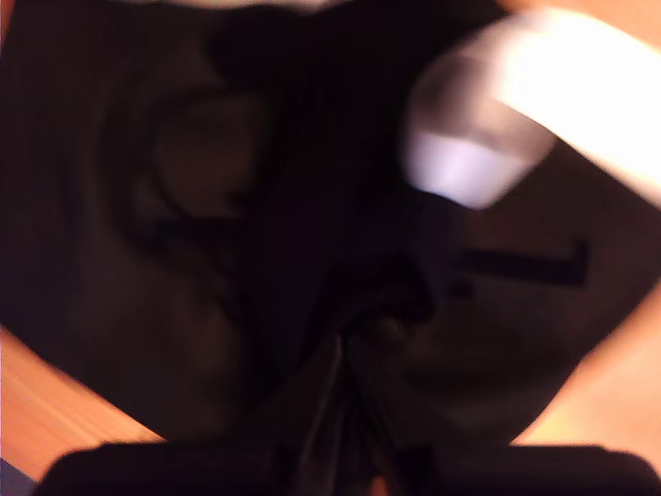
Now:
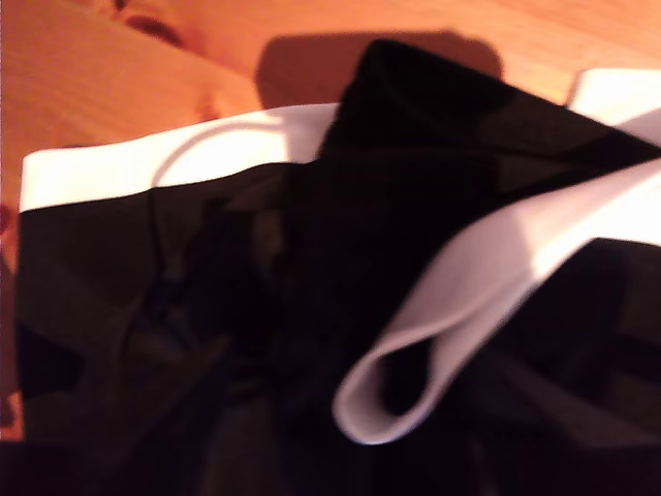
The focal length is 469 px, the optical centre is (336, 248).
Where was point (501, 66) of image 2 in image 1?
out of view
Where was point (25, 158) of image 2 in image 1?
out of view
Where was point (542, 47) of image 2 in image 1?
out of view
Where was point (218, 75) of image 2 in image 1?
out of view
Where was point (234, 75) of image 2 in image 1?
out of view
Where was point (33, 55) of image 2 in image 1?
out of view
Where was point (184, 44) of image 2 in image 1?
out of view
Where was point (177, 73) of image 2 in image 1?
out of view
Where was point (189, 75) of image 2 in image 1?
out of view
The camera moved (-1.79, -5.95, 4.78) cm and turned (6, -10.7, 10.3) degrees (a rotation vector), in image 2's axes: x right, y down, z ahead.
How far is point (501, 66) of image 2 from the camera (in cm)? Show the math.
In image 1: out of view, so can't triangulate
Estimated depth ≈ 17.9 cm
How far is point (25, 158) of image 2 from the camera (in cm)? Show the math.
In image 1: out of view, so can't triangulate
Estimated depth ≈ 24.3 cm
